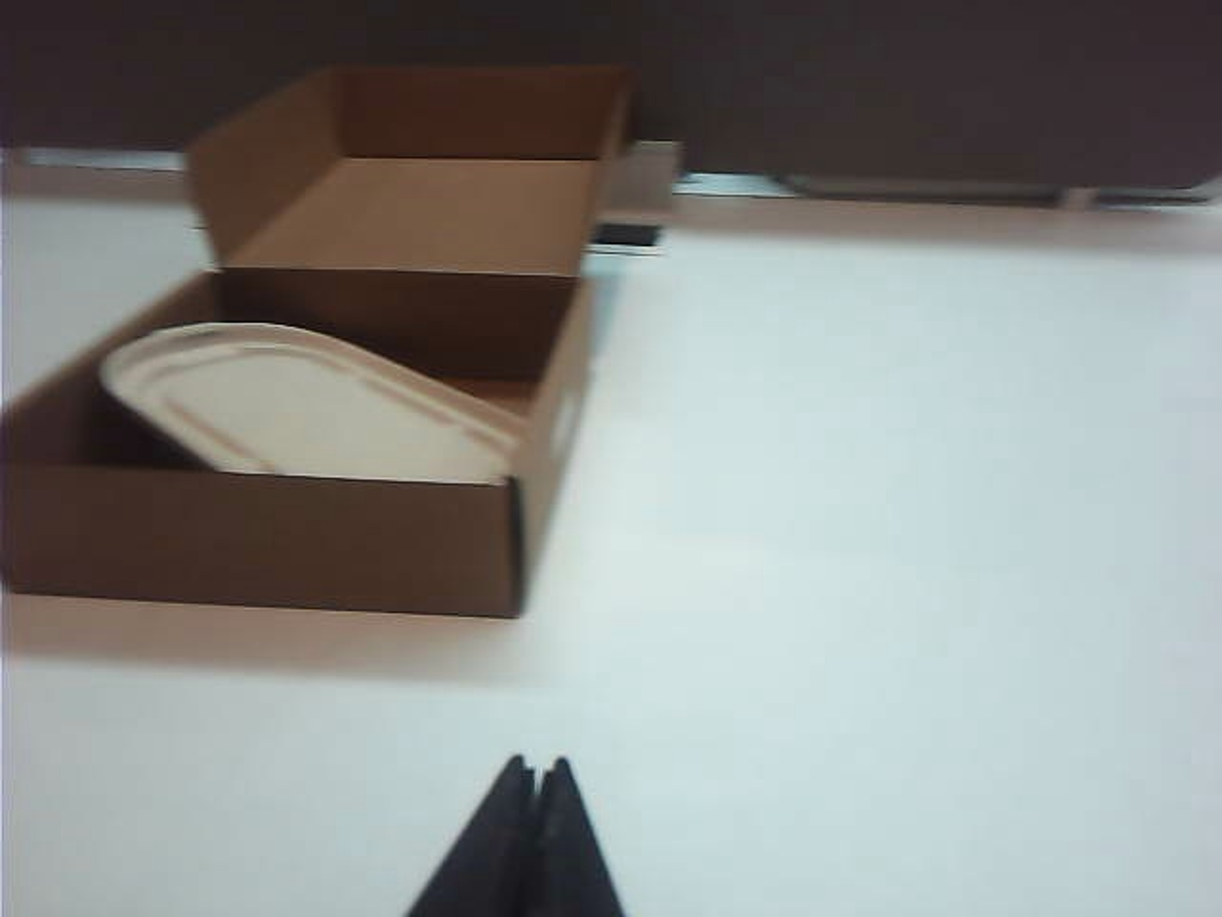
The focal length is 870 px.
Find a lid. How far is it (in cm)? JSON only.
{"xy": [455, 170], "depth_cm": 58.4}
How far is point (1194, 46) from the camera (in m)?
0.61
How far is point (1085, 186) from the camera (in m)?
0.68
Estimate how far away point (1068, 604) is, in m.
0.32
